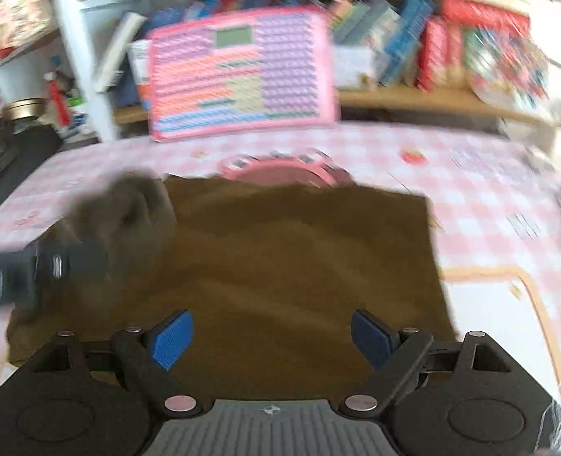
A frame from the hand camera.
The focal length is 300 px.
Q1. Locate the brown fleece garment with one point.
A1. (301, 255)

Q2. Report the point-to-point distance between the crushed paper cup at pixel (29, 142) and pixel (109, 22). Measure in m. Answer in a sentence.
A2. I don't see any crushed paper cup in this image.

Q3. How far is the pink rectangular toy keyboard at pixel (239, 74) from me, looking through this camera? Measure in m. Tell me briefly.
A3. About 0.453 m from the camera.

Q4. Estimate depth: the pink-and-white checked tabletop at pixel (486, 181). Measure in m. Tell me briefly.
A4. 0.332 m, roughly.

